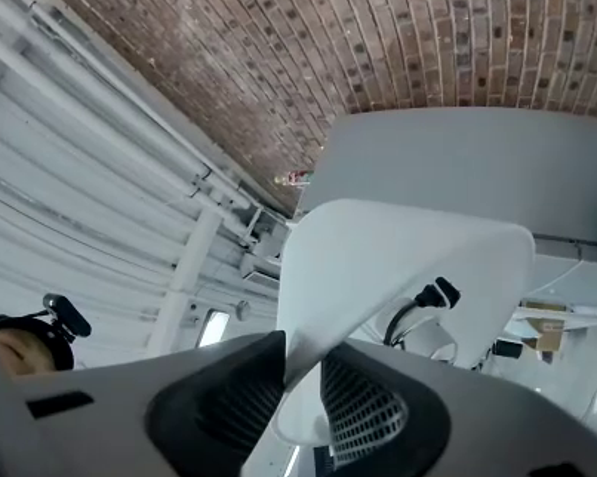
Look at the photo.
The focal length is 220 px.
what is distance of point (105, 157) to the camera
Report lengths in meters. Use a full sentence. The z-distance from the camera to point (105, 157) is 1.25 m.
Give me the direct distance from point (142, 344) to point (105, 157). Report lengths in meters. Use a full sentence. The straight-line distance between point (142, 344) and point (105, 157) is 1.55 m.
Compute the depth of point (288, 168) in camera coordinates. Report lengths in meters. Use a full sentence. Point (288, 168) sits 1.60 m from the camera.
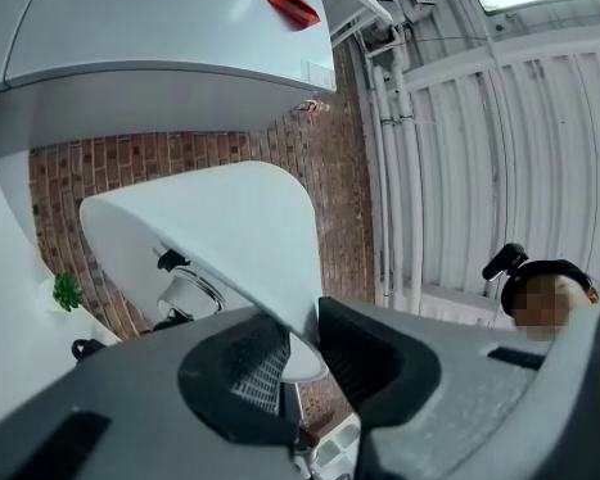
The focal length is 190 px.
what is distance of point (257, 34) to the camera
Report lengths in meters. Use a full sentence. The z-distance from the camera to point (257, 34) is 0.31 m.
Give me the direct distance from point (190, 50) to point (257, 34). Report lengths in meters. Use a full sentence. The straight-line distance between point (190, 50) and point (257, 34) is 0.18 m.
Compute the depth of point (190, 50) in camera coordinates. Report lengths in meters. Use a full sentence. Point (190, 50) sits 0.25 m from the camera.
